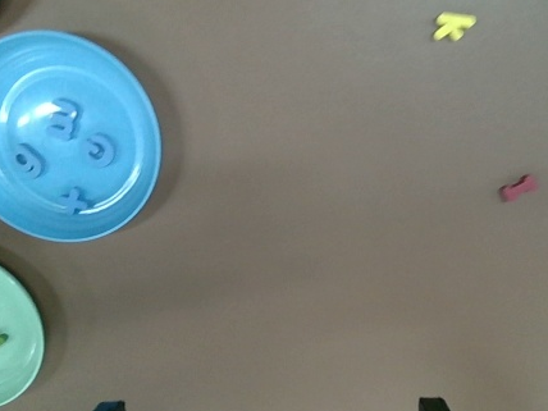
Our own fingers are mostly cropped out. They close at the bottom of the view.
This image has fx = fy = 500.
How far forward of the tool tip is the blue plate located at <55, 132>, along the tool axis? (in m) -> Roughly 0.340 metres.
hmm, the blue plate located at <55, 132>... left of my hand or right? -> Left.
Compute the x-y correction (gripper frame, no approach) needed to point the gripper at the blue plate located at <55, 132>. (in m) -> 0.232 metres to the left, then 0.115 metres up.
